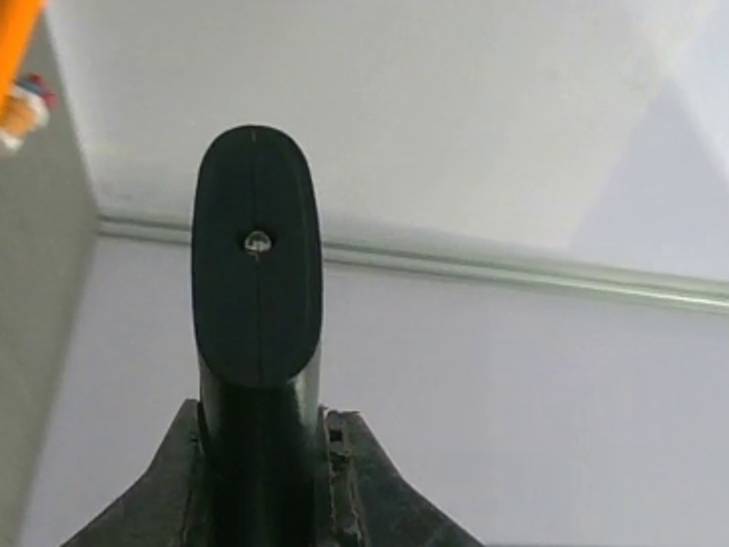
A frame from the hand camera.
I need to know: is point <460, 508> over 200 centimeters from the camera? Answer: No.
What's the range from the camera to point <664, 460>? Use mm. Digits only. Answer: 1038
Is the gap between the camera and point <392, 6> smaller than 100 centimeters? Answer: Yes.
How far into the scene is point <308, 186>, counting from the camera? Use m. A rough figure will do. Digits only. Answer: 0.10
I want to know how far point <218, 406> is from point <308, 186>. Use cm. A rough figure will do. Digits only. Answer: 3
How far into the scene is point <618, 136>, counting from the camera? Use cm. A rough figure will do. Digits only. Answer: 93
